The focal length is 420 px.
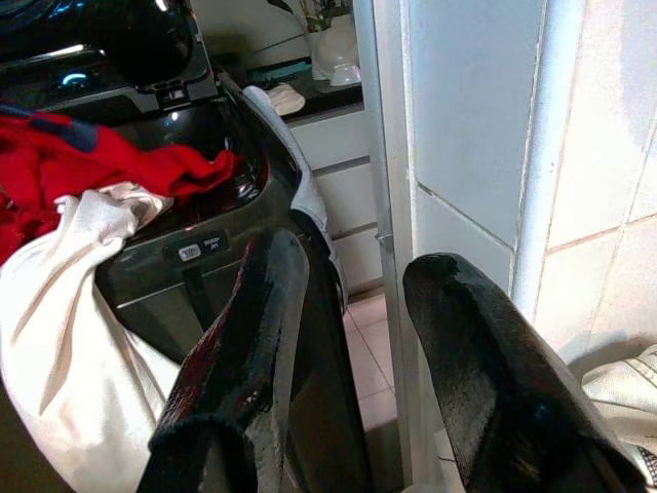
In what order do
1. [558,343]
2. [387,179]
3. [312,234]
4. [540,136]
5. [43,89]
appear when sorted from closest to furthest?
[540,136], [558,343], [387,179], [312,234], [43,89]

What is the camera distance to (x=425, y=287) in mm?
92

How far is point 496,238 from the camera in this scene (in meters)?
0.26

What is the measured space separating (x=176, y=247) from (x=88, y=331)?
0.10 m

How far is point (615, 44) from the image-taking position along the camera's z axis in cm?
18.0

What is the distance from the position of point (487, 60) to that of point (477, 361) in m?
0.20

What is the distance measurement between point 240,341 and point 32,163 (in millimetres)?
457

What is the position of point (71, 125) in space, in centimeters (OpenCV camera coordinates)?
(-26.9, -11.8, 43.4)

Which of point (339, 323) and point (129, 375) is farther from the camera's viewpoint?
point (339, 323)

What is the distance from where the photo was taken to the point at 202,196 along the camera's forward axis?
0.47 metres

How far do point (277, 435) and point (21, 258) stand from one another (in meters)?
0.38

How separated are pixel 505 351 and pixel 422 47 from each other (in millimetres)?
260

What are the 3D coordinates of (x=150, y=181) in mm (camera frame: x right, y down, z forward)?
(-190, -61, 446)

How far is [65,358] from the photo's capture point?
0.36 meters

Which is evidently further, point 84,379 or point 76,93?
point 76,93

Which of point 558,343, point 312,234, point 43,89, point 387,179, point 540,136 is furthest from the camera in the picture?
point 43,89

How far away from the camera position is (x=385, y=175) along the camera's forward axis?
1.202 ft

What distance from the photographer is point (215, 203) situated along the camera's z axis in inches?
17.24

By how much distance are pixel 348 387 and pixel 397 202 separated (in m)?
0.34

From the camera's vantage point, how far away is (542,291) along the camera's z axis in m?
0.25

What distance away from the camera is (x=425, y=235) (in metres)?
0.36

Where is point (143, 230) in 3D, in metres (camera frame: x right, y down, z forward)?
(-0.182, -0.006, 0.410)

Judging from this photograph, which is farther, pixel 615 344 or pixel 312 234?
pixel 312 234
